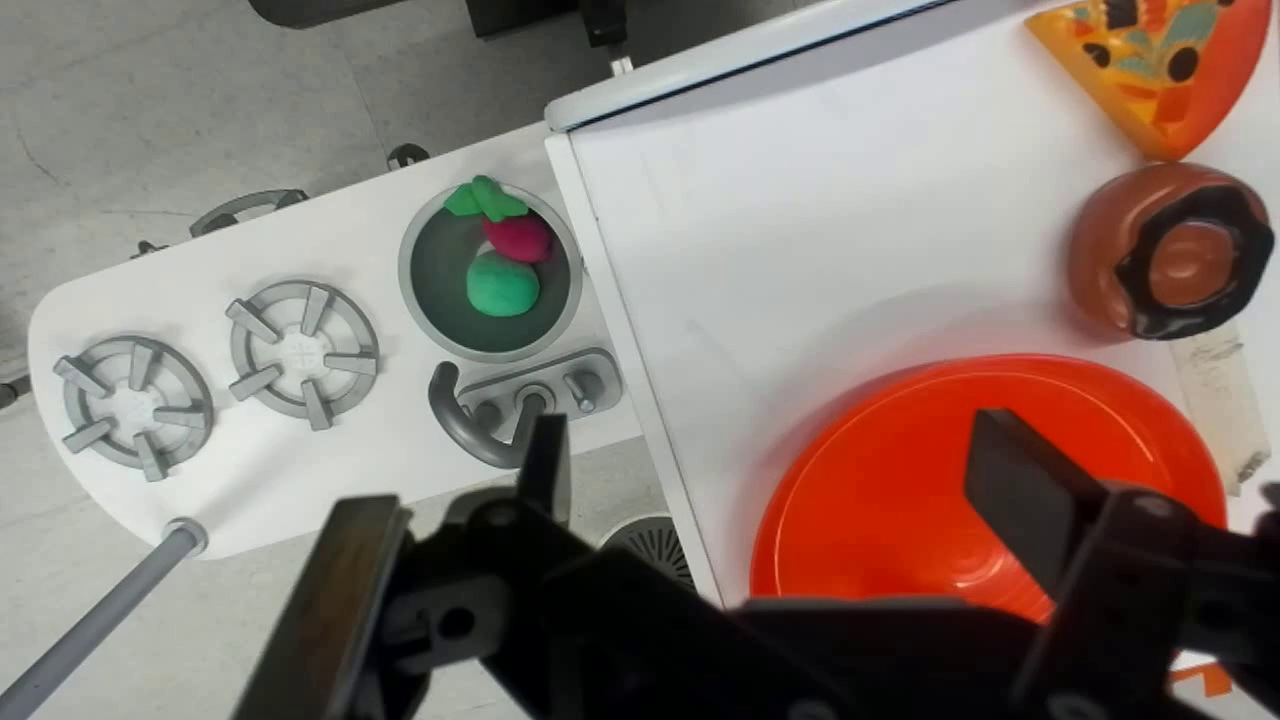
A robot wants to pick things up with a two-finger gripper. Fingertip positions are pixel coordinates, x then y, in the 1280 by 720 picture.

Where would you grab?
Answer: [[483, 240], [523, 180]]

